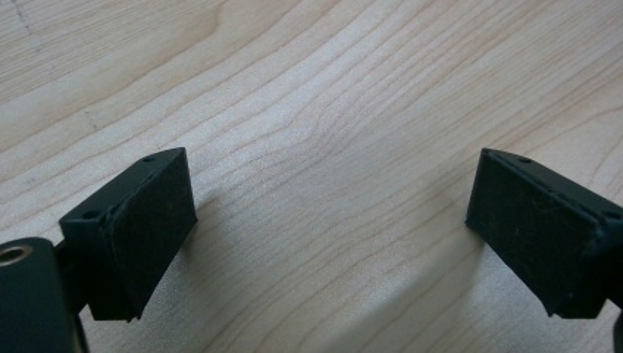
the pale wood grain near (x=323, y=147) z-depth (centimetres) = 11.0
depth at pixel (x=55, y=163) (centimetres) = 10.7
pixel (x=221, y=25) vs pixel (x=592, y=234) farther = pixel (x=221, y=25)
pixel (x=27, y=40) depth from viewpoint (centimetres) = 12.6
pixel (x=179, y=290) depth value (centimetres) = 9.2
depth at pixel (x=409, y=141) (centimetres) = 11.1
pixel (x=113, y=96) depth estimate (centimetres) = 11.7
